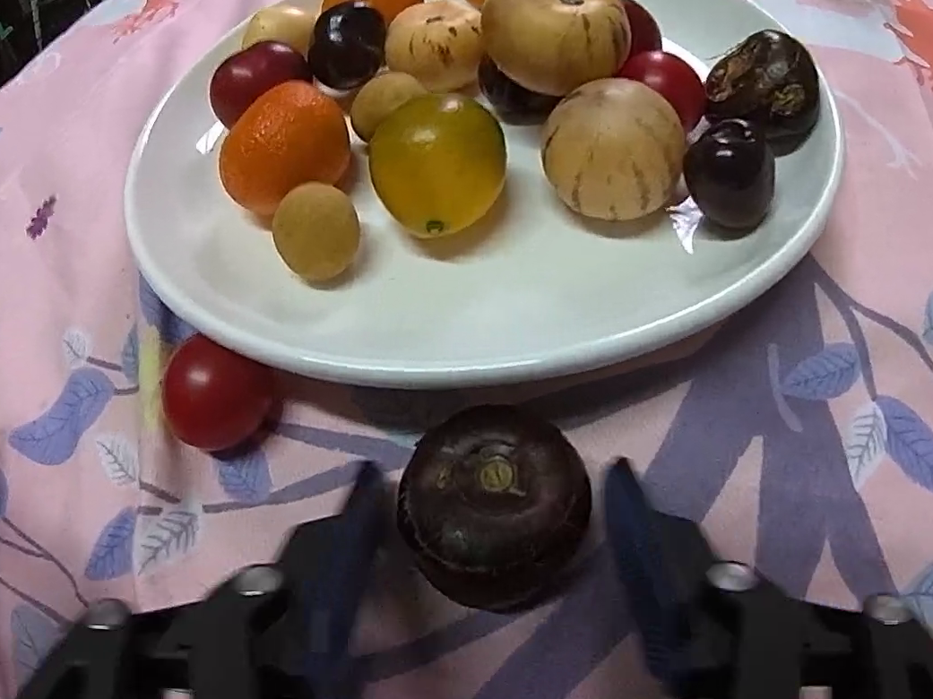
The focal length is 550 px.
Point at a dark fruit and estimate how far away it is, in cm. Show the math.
Pixel: (492, 487)
Edges: (411, 459), (574, 553)
Size in pixels = sqrt((574 - 411)^2 + (553 - 459)^2) = 188 px
True size: about 3.9 cm
Distance from the camera = focal length * true size / size in pixels = 550 * 3.9 / 188 = 11.4 cm
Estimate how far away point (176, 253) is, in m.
0.146
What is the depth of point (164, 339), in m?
0.149
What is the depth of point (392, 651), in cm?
10.7
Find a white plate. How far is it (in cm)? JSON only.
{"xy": [537, 293], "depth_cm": 14.8}
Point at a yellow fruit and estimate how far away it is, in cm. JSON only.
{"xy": [437, 155], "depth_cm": 13.7}
